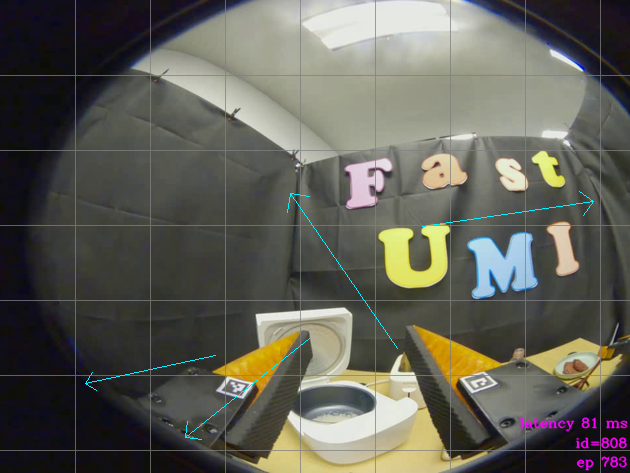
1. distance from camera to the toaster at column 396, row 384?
Its depth is about 0.451 metres.
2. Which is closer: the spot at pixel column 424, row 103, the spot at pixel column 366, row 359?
Going with the spot at pixel column 366, row 359.
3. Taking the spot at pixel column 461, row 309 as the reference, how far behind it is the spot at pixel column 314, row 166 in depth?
Around 0.745 metres, I think.
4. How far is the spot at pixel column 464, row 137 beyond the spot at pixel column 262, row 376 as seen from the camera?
About 0.829 metres further away.
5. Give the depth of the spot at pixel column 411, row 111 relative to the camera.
It's roughly 2.061 metres from the lens.
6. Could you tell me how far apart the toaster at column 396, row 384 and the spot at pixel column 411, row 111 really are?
They're about 3.029 metres apart.
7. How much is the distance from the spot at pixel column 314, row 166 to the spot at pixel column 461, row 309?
Roughly 1.380 metres.
